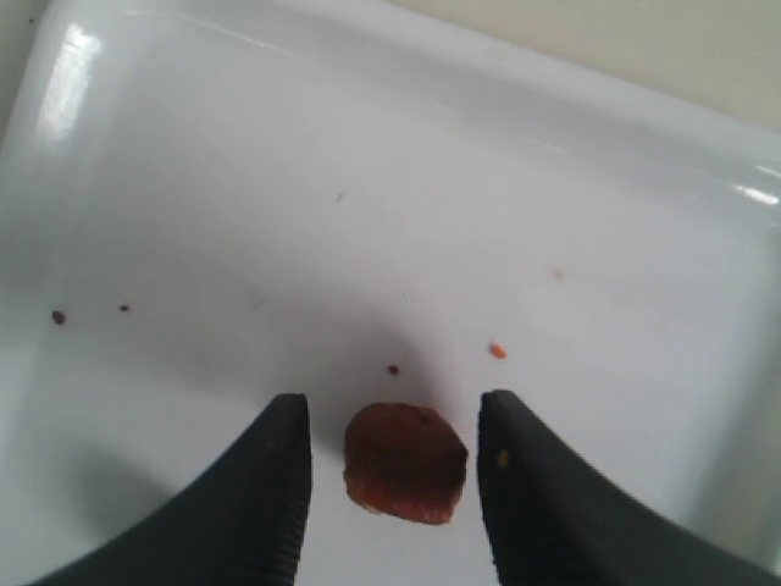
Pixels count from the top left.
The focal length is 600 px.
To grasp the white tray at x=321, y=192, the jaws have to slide left.
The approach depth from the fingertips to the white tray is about four centimetres.
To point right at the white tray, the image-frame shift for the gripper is up.
